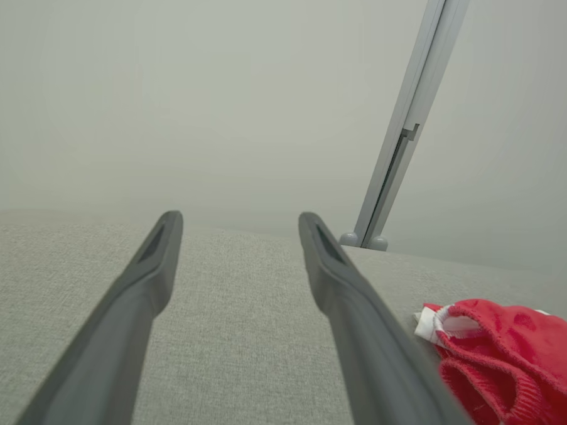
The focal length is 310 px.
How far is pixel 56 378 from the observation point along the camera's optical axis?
5.2 cm

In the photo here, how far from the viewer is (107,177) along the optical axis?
2.160 ft

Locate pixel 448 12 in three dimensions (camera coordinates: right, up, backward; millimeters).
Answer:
(293, 356, -554)

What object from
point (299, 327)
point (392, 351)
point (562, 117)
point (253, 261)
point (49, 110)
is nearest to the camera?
point (392, 351)

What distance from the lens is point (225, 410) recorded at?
7.73 inches

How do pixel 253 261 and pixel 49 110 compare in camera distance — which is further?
pixel 49 110

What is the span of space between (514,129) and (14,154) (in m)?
1.078

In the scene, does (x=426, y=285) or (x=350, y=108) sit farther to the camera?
(x=350, y=108)

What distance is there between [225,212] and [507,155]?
611mm

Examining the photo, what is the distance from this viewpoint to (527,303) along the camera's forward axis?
381mm

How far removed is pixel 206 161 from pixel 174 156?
7.1 cm

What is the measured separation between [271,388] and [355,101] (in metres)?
0.542

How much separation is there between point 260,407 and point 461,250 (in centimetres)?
71.9

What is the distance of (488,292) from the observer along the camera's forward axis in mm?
386

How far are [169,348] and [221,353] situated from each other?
0.129ft

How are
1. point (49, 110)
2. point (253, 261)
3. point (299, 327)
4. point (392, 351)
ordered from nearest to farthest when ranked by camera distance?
point (392, 351)
point (299, 327)
point (253, 261)
point (49, 110)

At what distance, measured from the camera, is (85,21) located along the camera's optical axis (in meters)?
0.518

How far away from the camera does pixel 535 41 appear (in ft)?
1.886

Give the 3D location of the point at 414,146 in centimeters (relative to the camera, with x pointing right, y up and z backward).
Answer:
(26.8, 13.7, -65.9)

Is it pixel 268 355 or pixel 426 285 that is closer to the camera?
pixel 268 355

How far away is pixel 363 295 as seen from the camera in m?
0.076

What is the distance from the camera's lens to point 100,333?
6.1cm

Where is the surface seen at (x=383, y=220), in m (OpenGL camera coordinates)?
(0.228, -0.018, -0.736)
